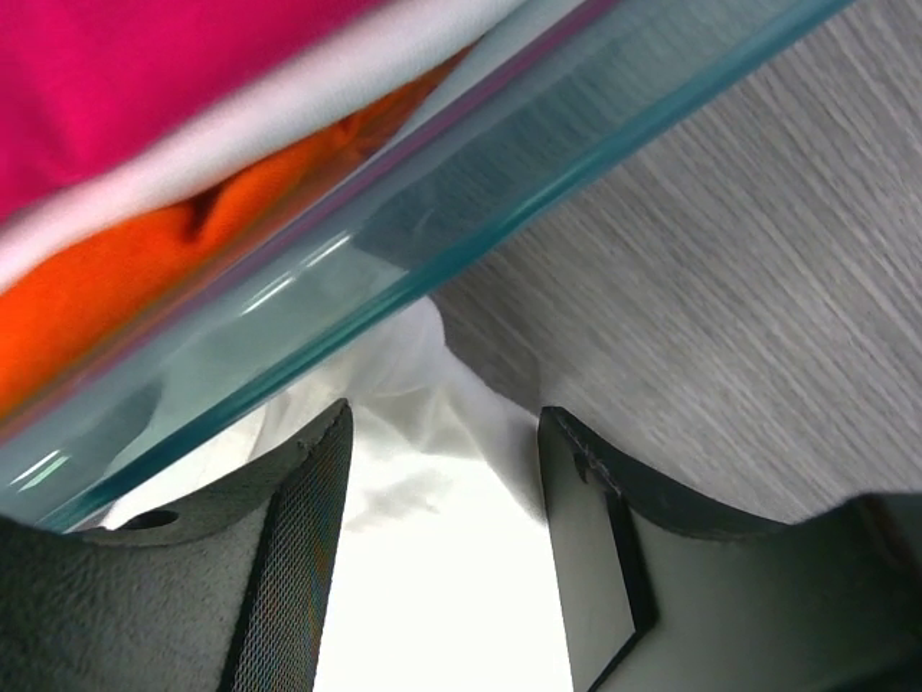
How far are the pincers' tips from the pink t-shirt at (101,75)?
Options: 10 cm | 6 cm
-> 10 cm
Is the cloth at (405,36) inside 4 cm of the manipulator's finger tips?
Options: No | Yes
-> No
